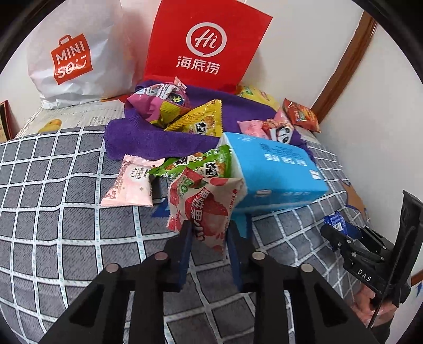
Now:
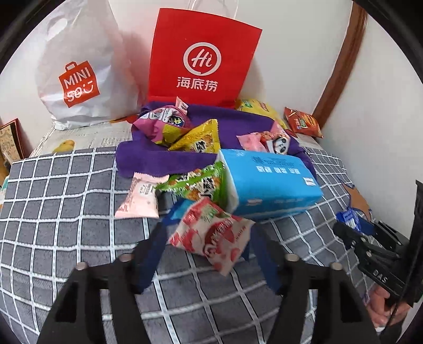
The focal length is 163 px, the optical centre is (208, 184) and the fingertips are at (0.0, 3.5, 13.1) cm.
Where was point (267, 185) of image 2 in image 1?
[275, 175]
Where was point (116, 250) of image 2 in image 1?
[102, 246]
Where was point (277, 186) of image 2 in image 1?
[285, 177]
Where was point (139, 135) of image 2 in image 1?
[133, 113]
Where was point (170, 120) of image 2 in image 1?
[169, 97]
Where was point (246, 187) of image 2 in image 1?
[254, 175]
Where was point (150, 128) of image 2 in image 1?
[145, 105]
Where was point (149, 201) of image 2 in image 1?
[141, 187]
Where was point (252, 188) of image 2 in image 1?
[259, 176]
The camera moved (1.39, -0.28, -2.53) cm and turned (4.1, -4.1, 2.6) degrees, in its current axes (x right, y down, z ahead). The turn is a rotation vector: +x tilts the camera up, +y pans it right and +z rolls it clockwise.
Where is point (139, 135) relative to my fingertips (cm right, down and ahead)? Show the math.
In image 1: (133, 113)
Lens distortion: too large to triangulate
Depth ≈ 22.5 cm
Right of the camera ≈ -10.4 cm
Down from the camera ≈ -7.3 cm
Offset = (right, down, depth) - fingertips = (-10.4, -7.3, 22.5) - (0.0, 3.5, 13.1) = (-10.4, -10.8, 9.4) cm
Between the fingers? no
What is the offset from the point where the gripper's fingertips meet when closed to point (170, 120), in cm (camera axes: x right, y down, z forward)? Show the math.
In image 1: (169, 97)
Lens distortion: too large to triangulate
Depth ≈ 22.4 cm
Right of the camera ≈ -5.7 cm
Down from the camera ≈ -9.5 cm
Offset = (right, down, depth) - fingertips = (-5.7, -9.5, 22.4) - (0.0, 3.5, 13.1) = (-5.7, -13.0, 9.3) cm
Between the fingers? no
